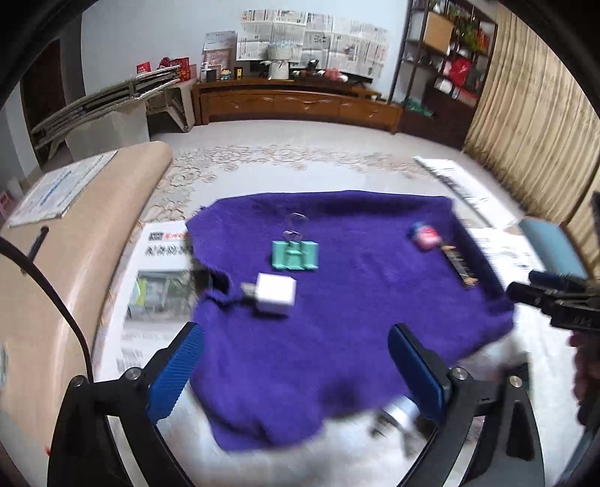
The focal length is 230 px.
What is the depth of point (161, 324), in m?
0.179
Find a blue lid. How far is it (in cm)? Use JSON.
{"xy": [425, 235], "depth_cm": 25.4}
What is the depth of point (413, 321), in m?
0.198
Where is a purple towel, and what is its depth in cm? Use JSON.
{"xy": [338, 300], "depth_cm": 20.8}
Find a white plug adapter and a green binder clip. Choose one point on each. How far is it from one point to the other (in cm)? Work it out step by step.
White plug adapter: pixel (275, 293), depth ≈ 17.8 cm
Green binder clip: pixel (295, 255), depth ≈ 22.1 cm
Difference across the image ≈ 3.5 cm
Depth difference = 22.1 − 17.8 = 4.3 cm
Distance = √(difference across the image² + depth difference²) = √(3.5² + 4.3²) = 5.5 cm
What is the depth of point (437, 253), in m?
0.259
